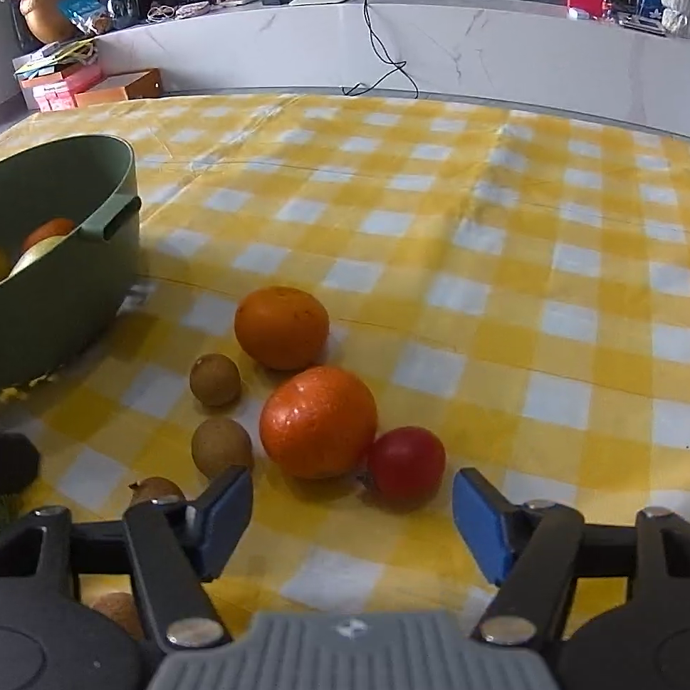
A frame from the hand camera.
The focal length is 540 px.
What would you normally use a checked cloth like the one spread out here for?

It is normally used to cover and protect a table.

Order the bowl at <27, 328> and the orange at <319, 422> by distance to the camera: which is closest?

The orange

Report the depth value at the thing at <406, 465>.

0.196 metres

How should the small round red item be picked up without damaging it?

Grip it gently around its sides so that it doesn't get squashed.

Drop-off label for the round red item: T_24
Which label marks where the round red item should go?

Label T_24

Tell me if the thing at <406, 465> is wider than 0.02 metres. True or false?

True

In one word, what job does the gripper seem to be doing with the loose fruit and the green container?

Sorting

